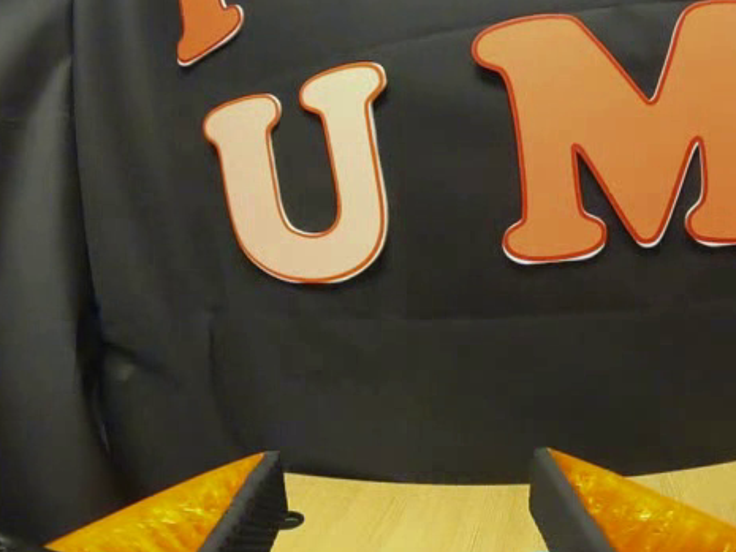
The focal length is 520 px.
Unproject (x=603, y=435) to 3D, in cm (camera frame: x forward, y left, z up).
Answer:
(60.3, -31.4, -25.3)

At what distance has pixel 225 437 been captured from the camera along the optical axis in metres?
0.83

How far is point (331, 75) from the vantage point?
626 mm

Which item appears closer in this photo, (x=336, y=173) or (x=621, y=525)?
(x=621, y=525)

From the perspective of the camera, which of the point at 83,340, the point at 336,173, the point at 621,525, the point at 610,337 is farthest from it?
the point at 83,340

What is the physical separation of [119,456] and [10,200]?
0.54m

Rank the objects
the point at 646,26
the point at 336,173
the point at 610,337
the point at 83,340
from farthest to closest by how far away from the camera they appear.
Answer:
the point at 83,340
the point at 336,173
the point at 610,337
the point at 646,26

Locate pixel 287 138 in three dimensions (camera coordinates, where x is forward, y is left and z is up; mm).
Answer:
(685, 117, 219)

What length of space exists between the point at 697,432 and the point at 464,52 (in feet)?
2.12

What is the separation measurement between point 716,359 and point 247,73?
2.643 feet

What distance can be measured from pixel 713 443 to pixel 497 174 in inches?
20.51

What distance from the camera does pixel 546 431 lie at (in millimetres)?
631

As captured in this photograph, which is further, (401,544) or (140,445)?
(140,445)

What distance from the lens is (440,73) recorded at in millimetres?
562

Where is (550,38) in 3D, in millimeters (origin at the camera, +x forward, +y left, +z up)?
(489, -205, 305)

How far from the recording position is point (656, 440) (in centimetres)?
57.7

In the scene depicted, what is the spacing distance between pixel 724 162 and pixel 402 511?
0.68 meters

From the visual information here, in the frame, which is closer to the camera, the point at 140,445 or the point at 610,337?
the point at 610,337

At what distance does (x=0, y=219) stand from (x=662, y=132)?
963 mm

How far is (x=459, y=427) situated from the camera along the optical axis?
0.68 meters

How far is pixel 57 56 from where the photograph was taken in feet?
2.54

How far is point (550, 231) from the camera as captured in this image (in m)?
0.55

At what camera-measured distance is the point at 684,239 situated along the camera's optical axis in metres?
0.49
